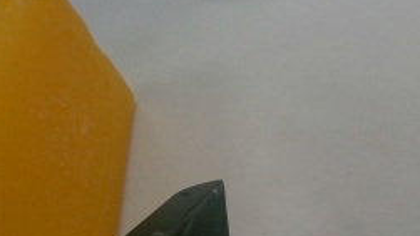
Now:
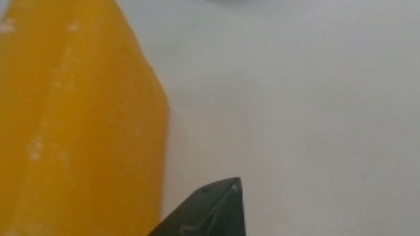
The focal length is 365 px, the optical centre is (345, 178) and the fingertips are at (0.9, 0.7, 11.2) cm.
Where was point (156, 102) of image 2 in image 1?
[113, 97]
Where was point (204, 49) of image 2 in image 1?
[175, 40]
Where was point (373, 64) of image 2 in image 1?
[363, 50]
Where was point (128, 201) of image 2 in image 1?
[64, 205]
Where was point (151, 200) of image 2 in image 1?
[105, 205]
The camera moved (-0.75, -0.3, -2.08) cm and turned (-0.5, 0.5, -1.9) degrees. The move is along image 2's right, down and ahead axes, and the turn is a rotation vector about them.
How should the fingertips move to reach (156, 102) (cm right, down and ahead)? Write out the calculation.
Match in image 1: (113, 97)
Lens distortion: small
With the camera's turn undone = (113, 97) rotated by (0.5, -0.5, 1.9) degrees = (111, 85)
Parallax in x = 111 - 156 = -45 px
Pixels from centre = 111 - 345 = -234 px
Depth = (focal length * move right - pixels from centre * move ahead) / parallax = (365 * (-0.75) - (-234) * (-2.08)) / (-45) = (-273.75 - 486.72) / (-45) = -760.47 / (-45) = 16.9 cm
Right of the camera = (x - centre x) * depth / focal length = (156 - 345) * 16.9 / 365 = -8.8 cm
Down from the camera = (y - centre y) * depth / focal length = (102 - 178) * 16.9 / 365 = -3.5 cm
From the fingertips = (right, down, depth) - fingertips = (-8.8, -3.5, 16.9) - (0.9, 0.7, 11.2) = (-9.7, -4.2, 5.7) cm
Between the fingers? no
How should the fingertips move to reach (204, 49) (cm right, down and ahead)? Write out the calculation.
Match in image 1: (175, 40)
Lens distortion: small
With the camera's turn undone = (175, 40) rotated by (0.5, -0.5, 1.9) degrees = (175, 30)
Parallax in x = 175 - 204 = -29 px
Pixels from centre = 175 - 345 = -170 px
Depth = (focal length * move right - pixels from centre * move ahead) / parallax = (365 * (-0.75) - (-170) * (-2.08)) / (-29) = (-273.75 - 353.6) / (-29) = -627.35 / (-29) = 21.6 cm
Right of the camera = (x - centre x) * depth / focal length = (204 - 345) * 21.6 / 365 = -8.3 cm
Down from the camera = (y - centre y) * depth / focal length = (49 - 178) * 21.6 / 365 = -7.6 cm
From the fingertips = (right, down, depth) - fingertips = (-8.3, -7.6, 21.6) - (0.9, 0.7, 11.2) = (-9.2, -8.3, 10.4) cm
Between the fingers? no
